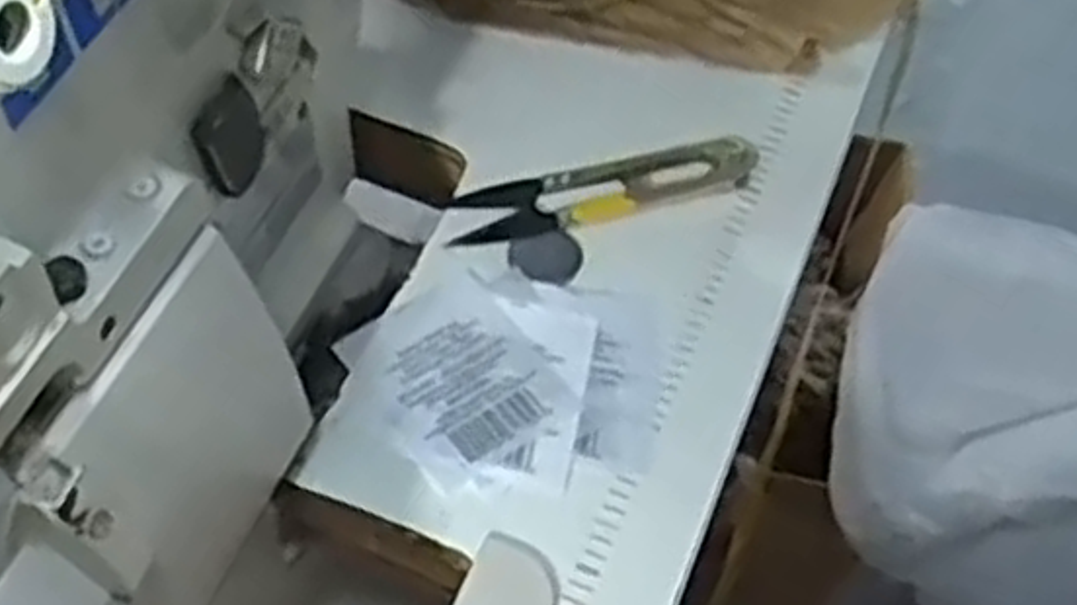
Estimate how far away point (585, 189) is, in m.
0.423
